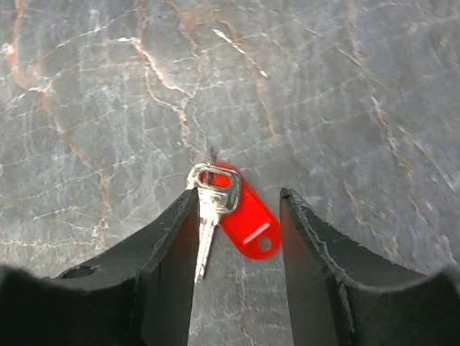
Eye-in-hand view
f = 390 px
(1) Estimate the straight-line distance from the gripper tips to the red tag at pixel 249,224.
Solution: about 32 mm
